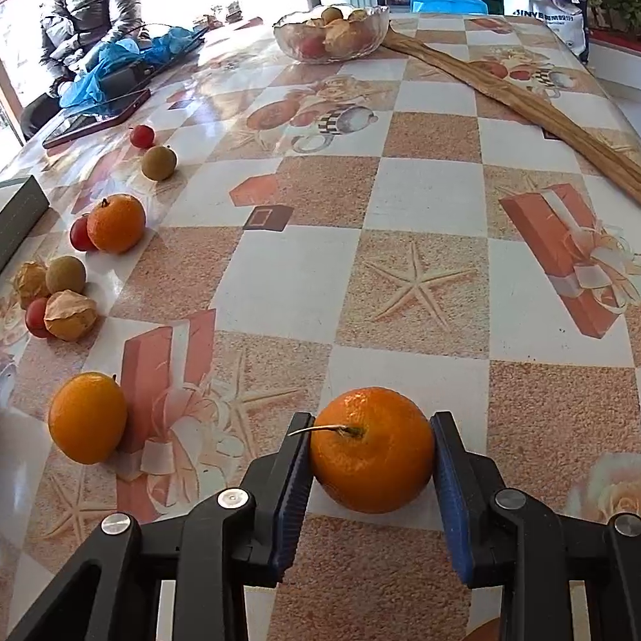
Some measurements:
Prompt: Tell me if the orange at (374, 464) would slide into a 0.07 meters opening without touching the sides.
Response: yes

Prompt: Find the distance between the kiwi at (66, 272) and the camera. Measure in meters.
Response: 0.175 meters

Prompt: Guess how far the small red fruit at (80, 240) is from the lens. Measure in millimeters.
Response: 198 millimeters

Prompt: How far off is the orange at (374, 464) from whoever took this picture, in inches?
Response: 3.7 inches

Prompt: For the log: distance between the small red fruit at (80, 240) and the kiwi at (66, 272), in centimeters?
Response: 3.5 centimeters

